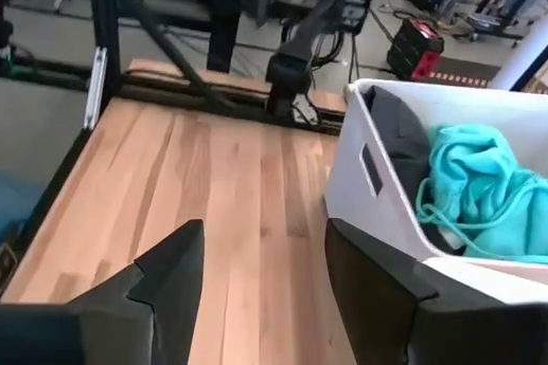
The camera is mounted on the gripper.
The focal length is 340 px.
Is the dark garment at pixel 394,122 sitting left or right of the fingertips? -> Right.
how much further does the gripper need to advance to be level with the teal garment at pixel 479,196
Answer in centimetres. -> 24.6 centimetres.
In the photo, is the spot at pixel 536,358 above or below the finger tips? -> Below.
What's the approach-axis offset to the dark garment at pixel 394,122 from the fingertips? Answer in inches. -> 14.9 inches.
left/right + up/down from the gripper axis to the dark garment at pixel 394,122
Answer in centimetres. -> Right by 21.9 centimetres, down by 4.1 centimetres.
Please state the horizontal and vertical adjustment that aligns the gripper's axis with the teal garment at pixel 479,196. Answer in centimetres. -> Right by 26.3 centimetres, down by 9.6 centimetres.
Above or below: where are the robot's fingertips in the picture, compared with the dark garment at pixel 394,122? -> Below.
